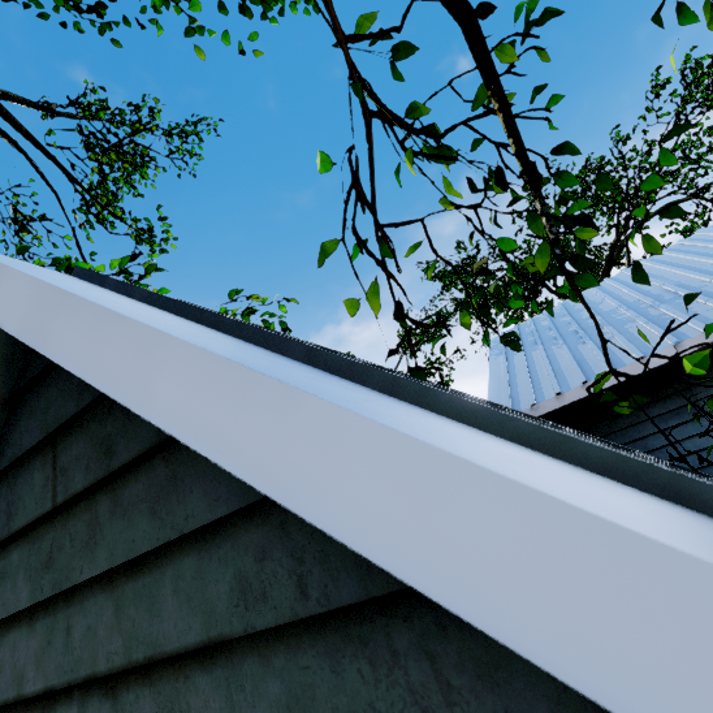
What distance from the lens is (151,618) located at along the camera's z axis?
1033 mm

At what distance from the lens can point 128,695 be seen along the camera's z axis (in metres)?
1.04

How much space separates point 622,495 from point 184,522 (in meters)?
0.95

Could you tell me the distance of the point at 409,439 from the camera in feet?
1.43

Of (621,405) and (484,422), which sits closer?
(484,422)

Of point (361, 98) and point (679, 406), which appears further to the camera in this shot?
point (679, 406)

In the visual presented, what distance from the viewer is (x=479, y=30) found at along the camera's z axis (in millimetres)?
1436

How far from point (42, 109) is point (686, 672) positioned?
10.9m

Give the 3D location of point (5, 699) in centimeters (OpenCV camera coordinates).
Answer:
(-109, 108, 131)

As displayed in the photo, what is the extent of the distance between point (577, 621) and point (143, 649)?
111 centimetres

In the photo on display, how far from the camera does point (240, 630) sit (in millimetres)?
874

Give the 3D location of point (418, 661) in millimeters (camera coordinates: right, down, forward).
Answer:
(106, 519, 674)

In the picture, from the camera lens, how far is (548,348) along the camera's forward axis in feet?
32.1

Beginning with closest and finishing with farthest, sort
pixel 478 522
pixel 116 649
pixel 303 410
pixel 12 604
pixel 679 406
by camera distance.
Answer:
1. pixel 478 522
2. pixel 303 410
3. pixel 116 649
4. pixel 12 604
5. pixel 679 406

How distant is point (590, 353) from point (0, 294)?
29.4 feet

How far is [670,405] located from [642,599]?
8.36m

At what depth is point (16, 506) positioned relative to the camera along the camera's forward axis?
1488mm

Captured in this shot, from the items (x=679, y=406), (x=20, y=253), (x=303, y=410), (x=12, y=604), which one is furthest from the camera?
(x=679, y=406)

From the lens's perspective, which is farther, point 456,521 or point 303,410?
point 303,410

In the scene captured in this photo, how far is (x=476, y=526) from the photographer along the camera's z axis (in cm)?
38

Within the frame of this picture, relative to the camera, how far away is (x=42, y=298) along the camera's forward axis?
37.3 inches

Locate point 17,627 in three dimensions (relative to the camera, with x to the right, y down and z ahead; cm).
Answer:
(-110, 89, 137)

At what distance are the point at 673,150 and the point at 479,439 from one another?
20.3 metres
